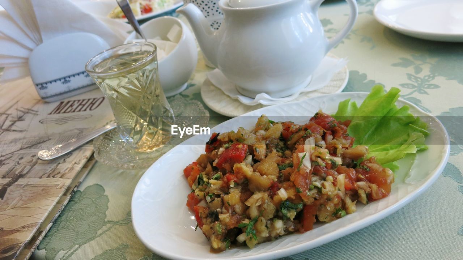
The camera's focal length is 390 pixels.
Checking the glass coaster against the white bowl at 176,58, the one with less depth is the glass coaster.
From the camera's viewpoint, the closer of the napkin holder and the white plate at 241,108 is the white plate.
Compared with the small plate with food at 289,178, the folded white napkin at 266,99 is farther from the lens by 11 cm.
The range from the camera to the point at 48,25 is 42 cm.
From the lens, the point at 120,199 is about 30 cm away.
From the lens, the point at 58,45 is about 42 cm away.
